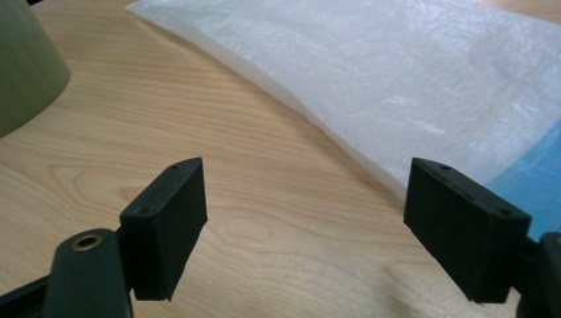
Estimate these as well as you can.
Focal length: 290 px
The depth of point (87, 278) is 2.2 inches.
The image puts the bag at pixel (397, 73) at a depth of 8.3 inches.
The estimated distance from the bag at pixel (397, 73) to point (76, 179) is 9.3 inches.
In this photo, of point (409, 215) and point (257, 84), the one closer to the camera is point (409, 215).
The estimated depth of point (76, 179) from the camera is 7.4 inches.
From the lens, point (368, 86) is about 8.0 inches away.
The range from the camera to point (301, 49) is 9.5 inches.
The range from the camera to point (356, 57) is 9.2 inches.
